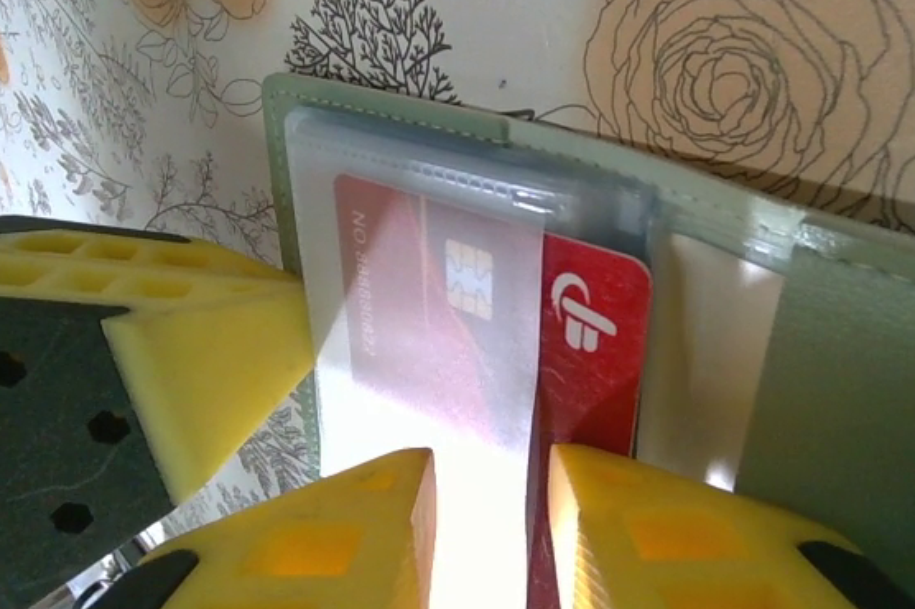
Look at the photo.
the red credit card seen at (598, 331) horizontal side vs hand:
right
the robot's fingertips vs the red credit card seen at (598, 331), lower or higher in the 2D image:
lower
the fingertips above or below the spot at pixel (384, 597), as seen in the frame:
above
